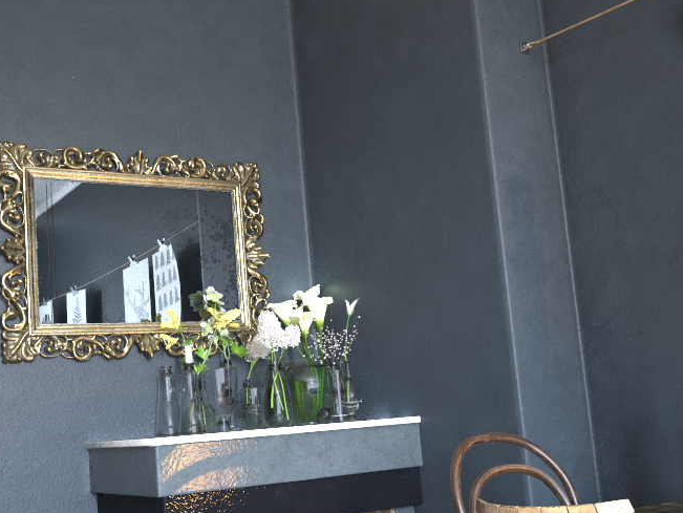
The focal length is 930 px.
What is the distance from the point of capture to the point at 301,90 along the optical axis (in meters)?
3.94

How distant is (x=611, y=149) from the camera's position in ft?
9.76

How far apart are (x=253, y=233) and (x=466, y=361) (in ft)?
3.61

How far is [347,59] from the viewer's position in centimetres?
366

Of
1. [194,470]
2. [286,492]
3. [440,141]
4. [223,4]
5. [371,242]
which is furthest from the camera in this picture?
[223,4]

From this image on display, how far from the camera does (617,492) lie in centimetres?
291

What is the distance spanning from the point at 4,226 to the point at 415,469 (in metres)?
1.65

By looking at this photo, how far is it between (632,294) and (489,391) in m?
0.53

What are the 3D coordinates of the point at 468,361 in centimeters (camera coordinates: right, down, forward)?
(41, 34, 305)

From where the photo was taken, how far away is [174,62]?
3668mm

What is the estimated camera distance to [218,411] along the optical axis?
129 inches

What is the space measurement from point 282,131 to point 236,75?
0.98 feet

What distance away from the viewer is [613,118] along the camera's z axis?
297 centimetres

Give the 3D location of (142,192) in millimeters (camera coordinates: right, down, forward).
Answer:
(-747, -240, 3459)

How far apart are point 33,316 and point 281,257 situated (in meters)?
1.06

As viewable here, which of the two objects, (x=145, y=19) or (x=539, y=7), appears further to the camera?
(x=145, y=19)

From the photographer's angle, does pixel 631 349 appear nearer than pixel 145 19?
Yes

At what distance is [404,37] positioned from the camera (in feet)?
11.1

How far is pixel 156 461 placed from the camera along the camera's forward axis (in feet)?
8.81

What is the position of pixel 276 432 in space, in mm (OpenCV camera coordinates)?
(-205, 557, 2913)

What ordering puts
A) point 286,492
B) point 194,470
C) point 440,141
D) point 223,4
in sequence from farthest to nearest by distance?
1. point 223,4
2. point 440,141
3. point 286,492
4. point 194,470

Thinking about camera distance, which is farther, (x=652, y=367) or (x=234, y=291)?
(x=234, y=291)

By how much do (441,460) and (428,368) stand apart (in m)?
0.31
